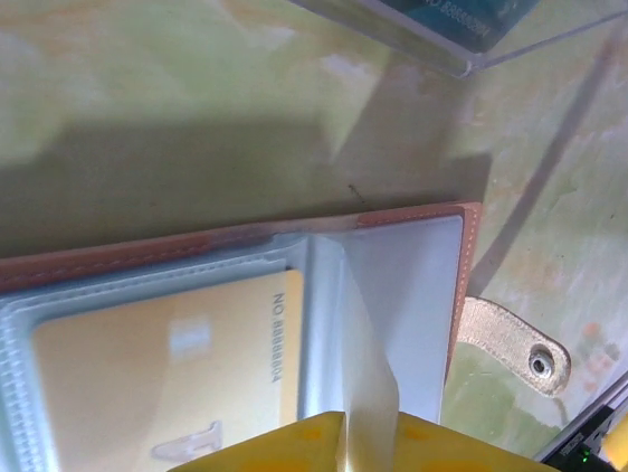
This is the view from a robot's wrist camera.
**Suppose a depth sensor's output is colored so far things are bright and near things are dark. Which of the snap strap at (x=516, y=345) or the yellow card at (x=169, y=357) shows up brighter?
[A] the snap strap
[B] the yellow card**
A

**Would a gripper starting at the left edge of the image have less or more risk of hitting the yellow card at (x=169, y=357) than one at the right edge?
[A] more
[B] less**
A

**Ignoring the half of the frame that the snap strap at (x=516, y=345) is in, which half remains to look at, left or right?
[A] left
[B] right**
A

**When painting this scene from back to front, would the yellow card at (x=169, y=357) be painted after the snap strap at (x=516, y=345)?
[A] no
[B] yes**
B

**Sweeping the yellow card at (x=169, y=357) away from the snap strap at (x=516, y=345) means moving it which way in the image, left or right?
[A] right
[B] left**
B

